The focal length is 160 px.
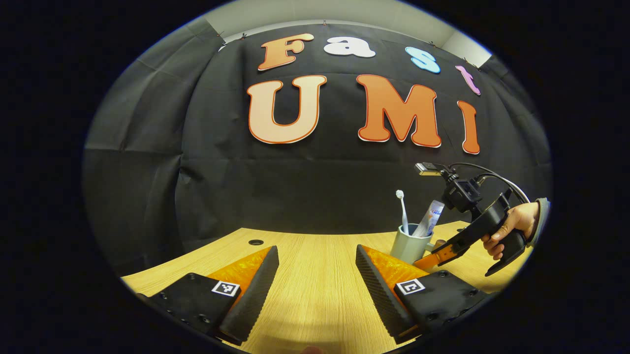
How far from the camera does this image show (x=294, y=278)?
282mm

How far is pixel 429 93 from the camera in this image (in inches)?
18.26

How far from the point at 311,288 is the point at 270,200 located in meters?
0.429

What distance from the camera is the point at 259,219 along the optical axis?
0.621 meters

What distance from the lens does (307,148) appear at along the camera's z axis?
1.848 feet

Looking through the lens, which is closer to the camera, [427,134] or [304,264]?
[304,264]

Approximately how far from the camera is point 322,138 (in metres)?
0.553

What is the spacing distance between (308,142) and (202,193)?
19.04 inches

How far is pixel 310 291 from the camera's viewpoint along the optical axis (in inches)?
9.22

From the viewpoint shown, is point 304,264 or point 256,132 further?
point 256,132

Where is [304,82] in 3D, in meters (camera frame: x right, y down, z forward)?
(-0.044, -0.451, 0.523)

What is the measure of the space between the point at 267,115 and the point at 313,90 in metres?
0.220

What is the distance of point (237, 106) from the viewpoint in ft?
1.866

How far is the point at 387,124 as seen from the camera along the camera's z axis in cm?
52.1

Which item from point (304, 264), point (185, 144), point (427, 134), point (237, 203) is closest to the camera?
point (304, 264)

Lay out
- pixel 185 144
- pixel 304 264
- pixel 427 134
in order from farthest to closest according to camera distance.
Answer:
1. pixel 427 134
2. pixel 185 144
3. pixel 304 264

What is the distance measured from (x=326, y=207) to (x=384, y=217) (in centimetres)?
24.2

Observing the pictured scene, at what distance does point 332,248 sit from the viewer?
452 mm

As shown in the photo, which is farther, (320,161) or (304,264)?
(320,161)

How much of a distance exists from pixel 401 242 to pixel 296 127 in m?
0.542

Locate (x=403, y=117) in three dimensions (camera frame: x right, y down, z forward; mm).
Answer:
(355, -279, 505)

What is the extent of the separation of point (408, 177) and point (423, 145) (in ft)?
0.556

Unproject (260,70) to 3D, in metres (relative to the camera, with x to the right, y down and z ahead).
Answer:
(-0.264, -0.595, 0.541)
